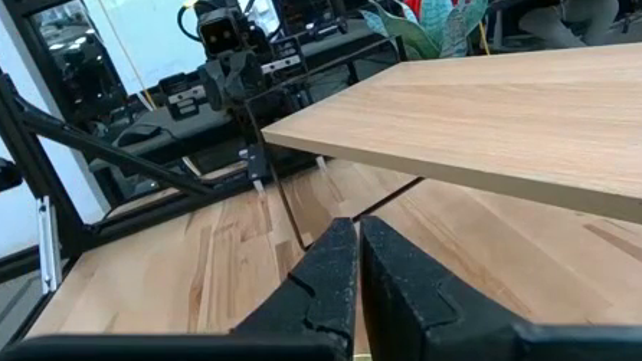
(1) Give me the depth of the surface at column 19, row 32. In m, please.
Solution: 3.216
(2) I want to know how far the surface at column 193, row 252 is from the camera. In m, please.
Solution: 0.613
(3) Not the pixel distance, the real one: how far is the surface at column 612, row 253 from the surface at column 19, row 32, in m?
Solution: 3.871
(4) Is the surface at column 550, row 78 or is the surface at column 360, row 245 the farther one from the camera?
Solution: surface at column 550, row 78
